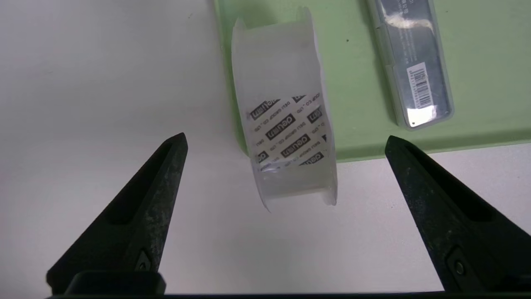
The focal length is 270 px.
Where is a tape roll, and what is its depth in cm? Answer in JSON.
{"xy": [286, 129], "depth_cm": 10.9}
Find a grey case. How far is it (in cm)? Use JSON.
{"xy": [415, 71], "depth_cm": 17.8}
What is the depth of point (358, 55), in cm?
19.0
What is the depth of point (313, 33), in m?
0.107
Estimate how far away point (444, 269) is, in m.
0.084
